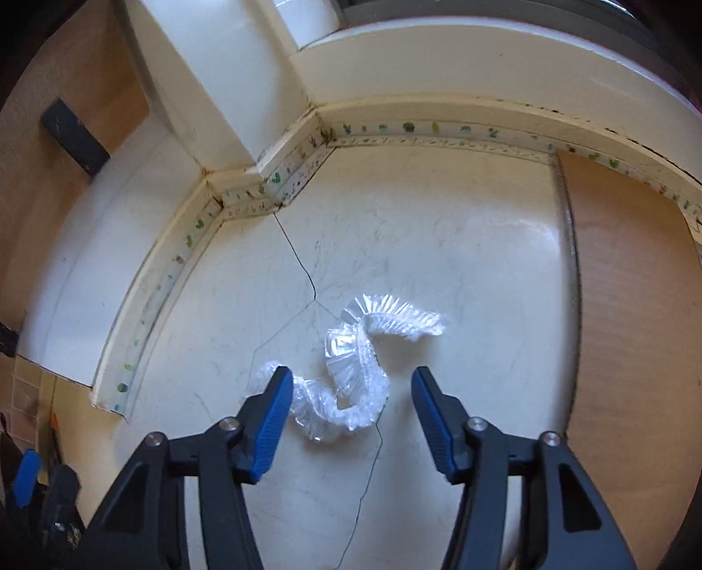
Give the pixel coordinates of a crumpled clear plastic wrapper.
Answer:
(351, 373)

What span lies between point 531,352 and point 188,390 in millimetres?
231

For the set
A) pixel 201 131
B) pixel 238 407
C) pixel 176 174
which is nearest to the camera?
pixel 238 407

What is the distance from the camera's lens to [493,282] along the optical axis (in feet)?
0.453

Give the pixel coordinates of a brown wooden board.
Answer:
[632, 307]

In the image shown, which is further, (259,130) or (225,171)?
(225,171)

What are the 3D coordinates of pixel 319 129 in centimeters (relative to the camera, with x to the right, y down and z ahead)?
(-3.4, -18.0, 23.9)

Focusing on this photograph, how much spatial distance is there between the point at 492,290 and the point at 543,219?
0.071 meters

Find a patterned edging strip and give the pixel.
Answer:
(439, 130)

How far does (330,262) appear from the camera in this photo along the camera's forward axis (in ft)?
0.591

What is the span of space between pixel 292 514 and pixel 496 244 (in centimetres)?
20.1

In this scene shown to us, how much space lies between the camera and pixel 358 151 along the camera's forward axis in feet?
0.766

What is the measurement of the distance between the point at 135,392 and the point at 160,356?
5.5cm

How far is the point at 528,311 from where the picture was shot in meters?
0.124

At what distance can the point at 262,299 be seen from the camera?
0.186 metres

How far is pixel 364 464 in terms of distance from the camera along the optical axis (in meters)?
0.118

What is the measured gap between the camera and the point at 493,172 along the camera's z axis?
0.174 metres

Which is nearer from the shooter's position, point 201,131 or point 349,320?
point 349,320

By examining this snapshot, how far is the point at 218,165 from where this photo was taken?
0.221 metres

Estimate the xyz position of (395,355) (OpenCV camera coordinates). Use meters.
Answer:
(0.023, 0.029, 0.139)

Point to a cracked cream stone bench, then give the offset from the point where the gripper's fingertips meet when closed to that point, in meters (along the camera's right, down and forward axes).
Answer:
[461, 246], offset (0.067, -0.070, 0.026)
